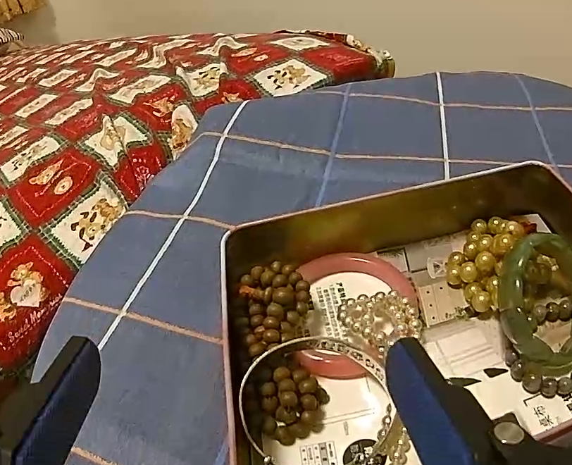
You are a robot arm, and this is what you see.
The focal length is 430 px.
Please verify whether the lens is less than 1 metre from the spot at (x=117, y=59). (yes/no)
Yes

depth of the spot at (x=32, y=458)
Round it.
0.06 metres

farther from camera: the spot at (x=90, y=117) or the spot at (x=32, y=62)?
The spot at (x=32, y=62)

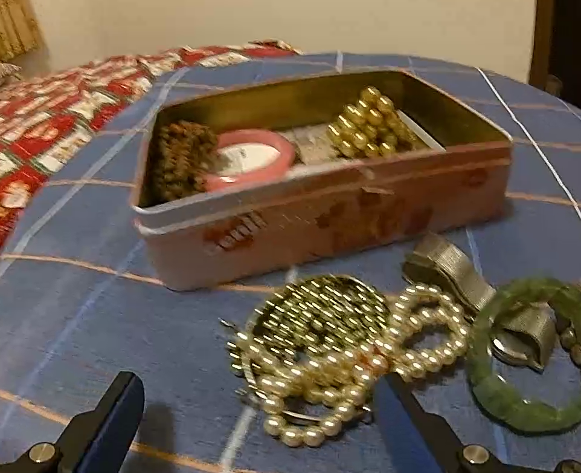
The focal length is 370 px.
Please verify whether the lens is less than 0.25 metres from the spot at (x=177, y=453). (yes/no)
Yes

depth of the spot at (x=160, y=132)
Round it.
0.25 metres

farther from camera: the spot at (x=429, y=42) or the spot at (x=452, y=342)?
The spot at (x=429, y=42)

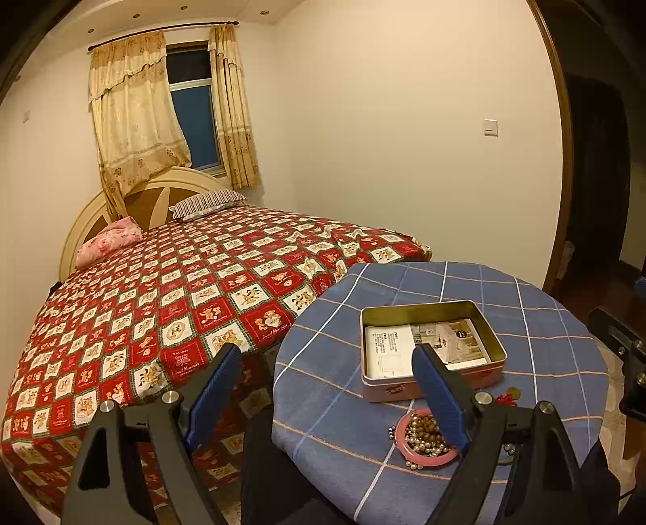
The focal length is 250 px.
Please verify whether the lens is less than 1.9 metres from the spot at (x=248, y=252). (yes/no)
Yes

depth of the spot at (x=383, y=122)
Round it.
1.50 metres

farther from camera: the spot at (x=328, y=114) or the spot at (x=329, y=471)?
The spot at (x=328, y=114)

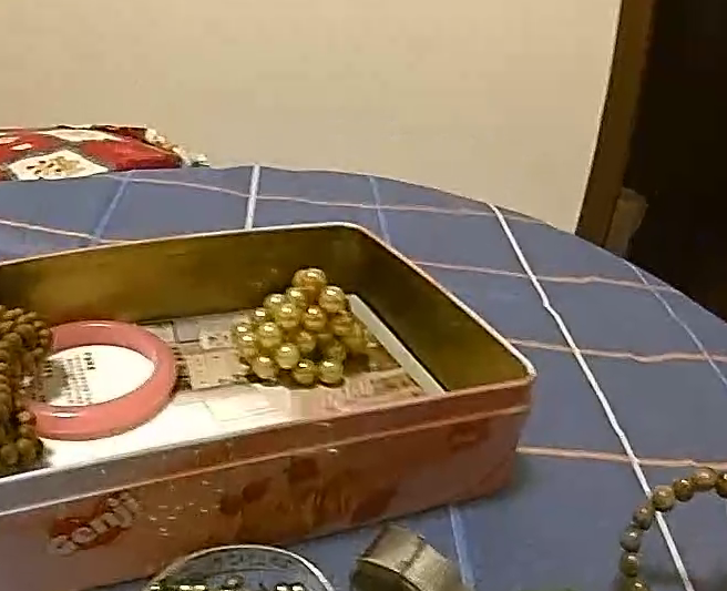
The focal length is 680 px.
Please verify whether the lens is less than 2 metres from the spot at (x=532, y=52). (yes/no)
Yes

depth of the spot at (x=366, y=159)
Round it.
1.55 metres

farther from camera: the spot at (x=157, y=581) or the spot at (x=553, y=83)?
The spot at (x=553, y=83)

